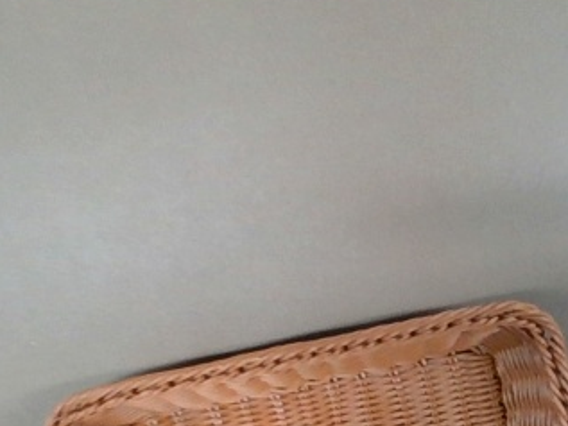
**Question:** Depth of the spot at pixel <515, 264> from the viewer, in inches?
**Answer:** Close to 19.3 inches.

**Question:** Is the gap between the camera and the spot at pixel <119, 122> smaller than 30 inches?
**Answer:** yep

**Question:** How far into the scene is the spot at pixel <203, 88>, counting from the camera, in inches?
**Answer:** I'd estimate 19.9 inches.

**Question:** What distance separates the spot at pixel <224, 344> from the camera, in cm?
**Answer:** 50.1 centimetres, roughly.

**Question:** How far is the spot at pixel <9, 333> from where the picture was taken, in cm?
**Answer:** It's roughly 50.9 centimetres from the lens.

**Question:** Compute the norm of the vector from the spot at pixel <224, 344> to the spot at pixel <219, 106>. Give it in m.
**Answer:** Roughly 0.171 metres.

